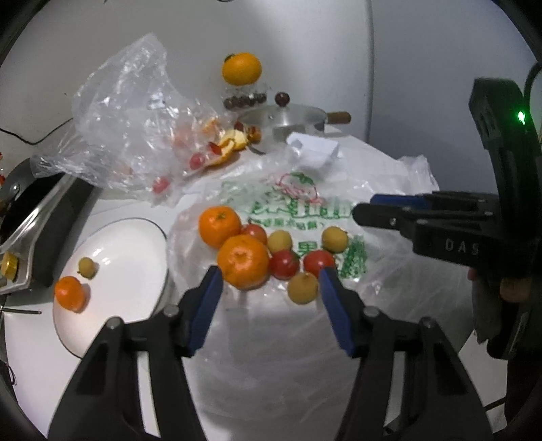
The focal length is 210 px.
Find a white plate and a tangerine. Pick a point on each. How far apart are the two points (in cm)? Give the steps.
White plate: at (128, 271), depth ≈ 18.7 cm
Tangerine: at (243, 261), depth ≈ 15.7 cm
Offset in the image plane ≈ 14.0 cm
Depth offset = 18.7 - 15.7 = 3.0 cm
Distance = sqrt(offset in the image plane^2 + depth offset^2) = sqrt(14.0^2 + 3.0^2) = 14.3 cm
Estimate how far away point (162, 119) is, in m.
0.272
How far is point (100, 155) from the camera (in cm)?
25.8
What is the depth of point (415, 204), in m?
0.141
